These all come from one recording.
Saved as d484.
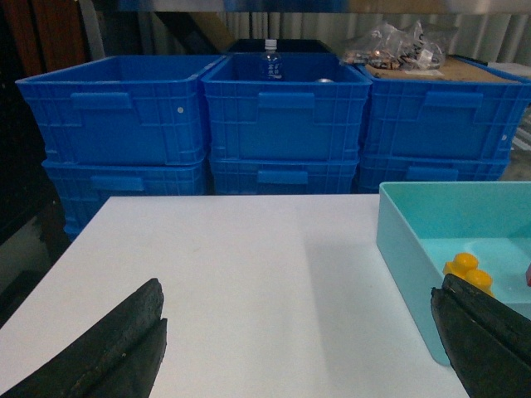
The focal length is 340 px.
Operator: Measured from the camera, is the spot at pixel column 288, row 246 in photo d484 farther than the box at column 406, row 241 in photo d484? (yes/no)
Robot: yes
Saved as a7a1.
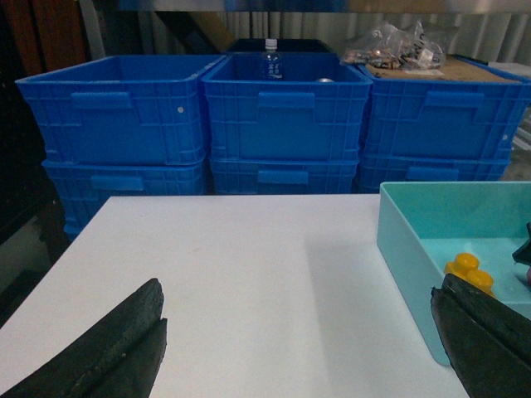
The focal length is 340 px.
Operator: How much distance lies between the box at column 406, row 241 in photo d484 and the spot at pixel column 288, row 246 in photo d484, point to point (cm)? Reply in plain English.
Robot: Straight-line distance, the box at column 406, row 241 in photo d484 to the spot at pixel column 288, row 246 in photo d484: 18.3cm.
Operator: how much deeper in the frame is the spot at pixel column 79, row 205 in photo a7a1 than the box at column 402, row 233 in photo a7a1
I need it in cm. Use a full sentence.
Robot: From the viewpoint, the spot at pixel column 79, row 205 in photo a7a1 is farther than the box at column 402, row 233 in photo a7a1 by approximately 28.7cm.
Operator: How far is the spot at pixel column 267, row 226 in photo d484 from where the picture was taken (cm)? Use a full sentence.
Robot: The camera is separated from the spot at pixel column 267, row 226 in photo d484 by 56.8cm.
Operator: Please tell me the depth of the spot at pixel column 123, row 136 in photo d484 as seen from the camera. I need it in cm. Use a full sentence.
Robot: In camera coordinates, the spot at pixel column 123, row 136 in photo d484 has a depth of 61.3cm.
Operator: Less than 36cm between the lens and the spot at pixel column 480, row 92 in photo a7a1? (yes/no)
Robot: no
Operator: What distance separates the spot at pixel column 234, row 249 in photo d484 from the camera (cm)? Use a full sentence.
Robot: The distance between the lens and the spot at pixel column 234, row 249 in photo d484 is 51.4cm.
